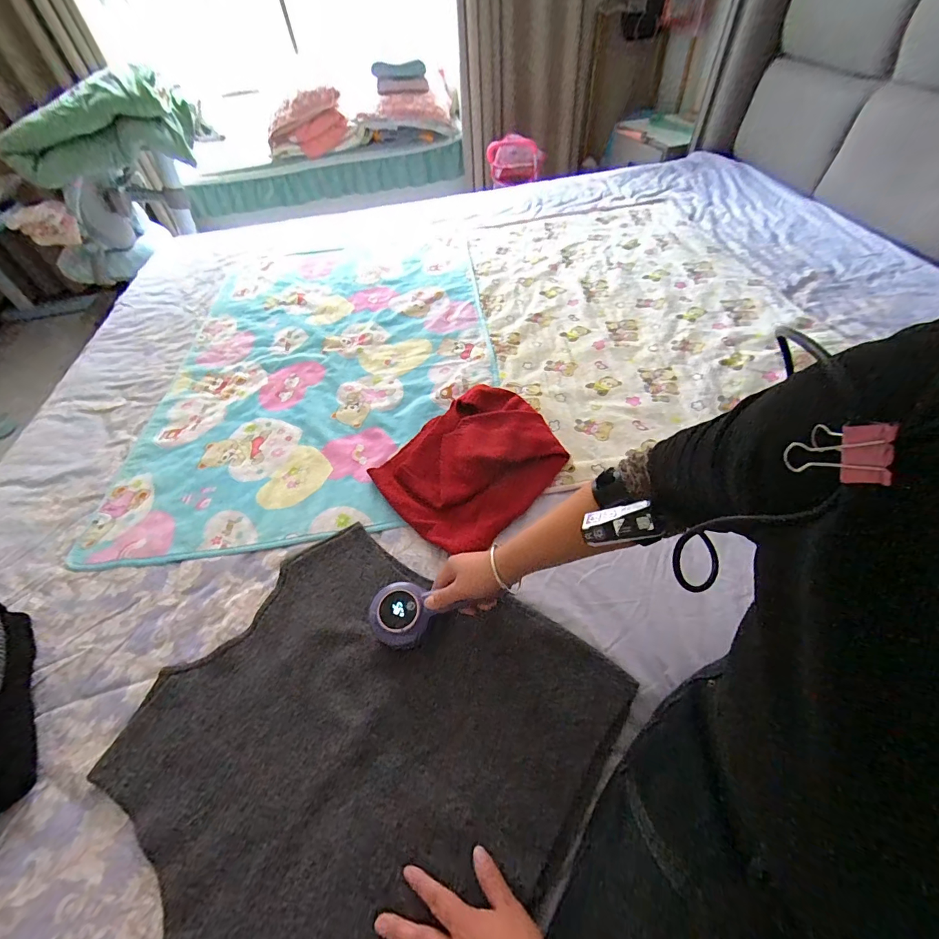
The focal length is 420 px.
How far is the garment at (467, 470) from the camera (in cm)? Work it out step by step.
Edges: (406, 524), (541, 416)
Real span ~ 30.1 cm
Apparent span = sqrt((541 - 406)**2 + (524 - 416)**2) = 173 px
Depth = focal length * real span / apparent span = 420 * 30.1 / 173 = 73.1 cm
